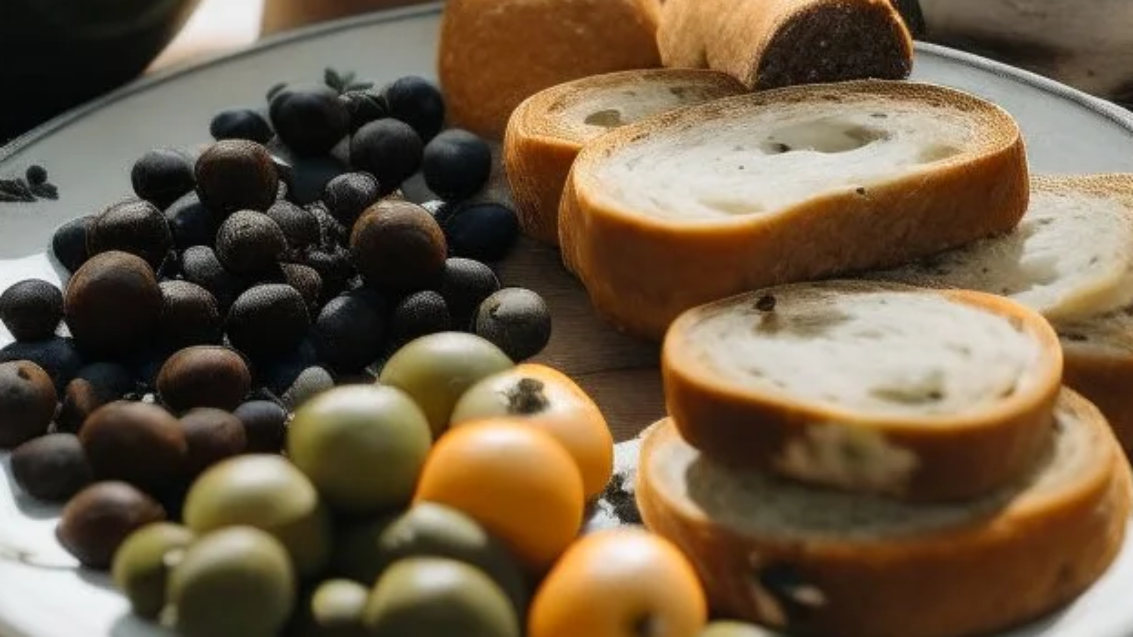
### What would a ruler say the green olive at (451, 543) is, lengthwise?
approx. 27 mm

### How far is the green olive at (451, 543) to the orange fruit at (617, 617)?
approx. 37 mm

